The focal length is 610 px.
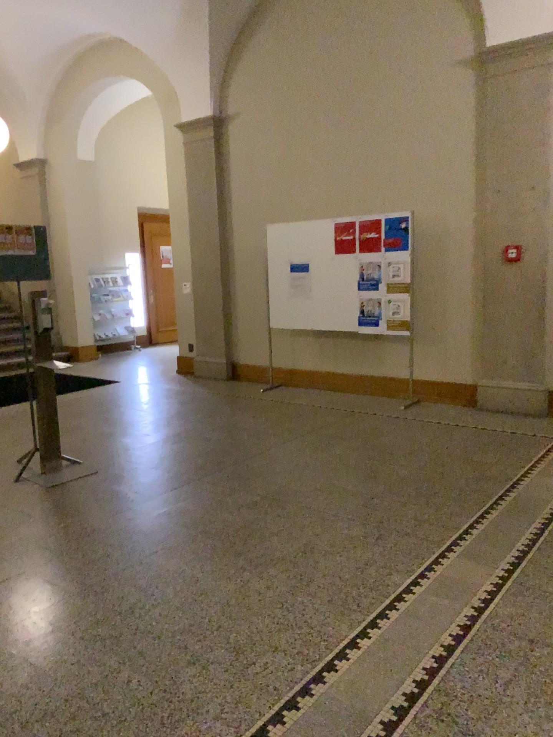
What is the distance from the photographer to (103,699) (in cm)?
210

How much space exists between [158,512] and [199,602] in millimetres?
1071

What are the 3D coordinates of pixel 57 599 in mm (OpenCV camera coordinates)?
(-976, 1070, 2746)

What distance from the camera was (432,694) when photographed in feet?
6.79

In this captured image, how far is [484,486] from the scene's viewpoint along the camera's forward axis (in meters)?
3.87

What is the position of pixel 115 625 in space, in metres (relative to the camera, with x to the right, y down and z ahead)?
(-0.66, 1.09, 2.53)

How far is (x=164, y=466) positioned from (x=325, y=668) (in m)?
2.52

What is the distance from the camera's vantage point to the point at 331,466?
4387mm

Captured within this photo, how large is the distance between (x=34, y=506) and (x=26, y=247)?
1.89m

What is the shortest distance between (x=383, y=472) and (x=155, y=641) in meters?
2.21

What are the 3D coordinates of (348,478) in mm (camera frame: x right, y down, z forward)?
(496, 796, 4145)

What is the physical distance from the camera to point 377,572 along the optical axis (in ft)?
9.43

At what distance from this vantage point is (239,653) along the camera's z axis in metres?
2.32

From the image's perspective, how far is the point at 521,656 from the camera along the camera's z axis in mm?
2248

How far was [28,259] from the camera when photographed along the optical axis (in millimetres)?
4523

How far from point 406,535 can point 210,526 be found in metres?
1.08

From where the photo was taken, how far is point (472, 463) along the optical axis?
428 cm

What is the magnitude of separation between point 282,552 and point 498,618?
109 centimetres
